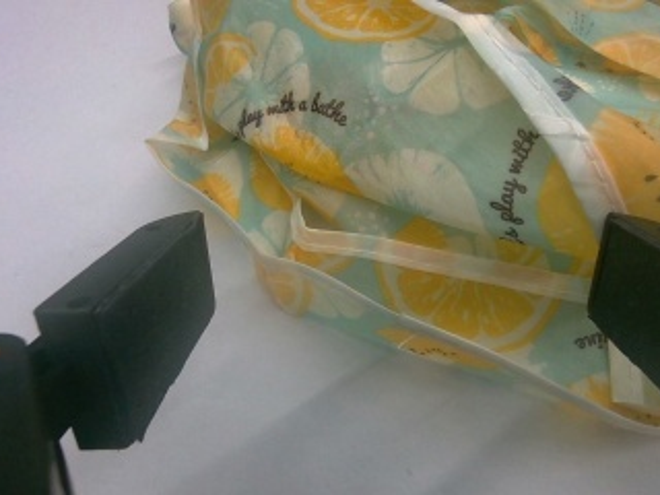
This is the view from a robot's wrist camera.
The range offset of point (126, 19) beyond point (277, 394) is 16 centimetres.
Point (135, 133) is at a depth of 21 centimetres.
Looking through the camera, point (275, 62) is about 14 centimetres away.
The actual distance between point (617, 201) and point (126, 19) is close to 30 centimetres.
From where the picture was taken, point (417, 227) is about 12 centimetres away.
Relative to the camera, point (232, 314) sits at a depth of 14 centimetres.
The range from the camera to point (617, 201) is 8 centimetres.
